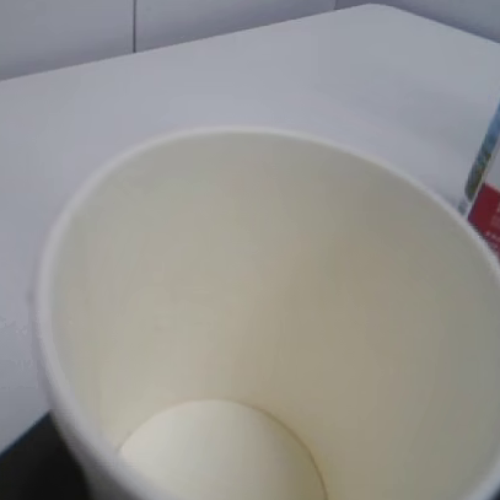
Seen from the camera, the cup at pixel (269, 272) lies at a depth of 5.1 in.
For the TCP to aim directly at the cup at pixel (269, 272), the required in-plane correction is 0.2 in right and 1.0 in up.
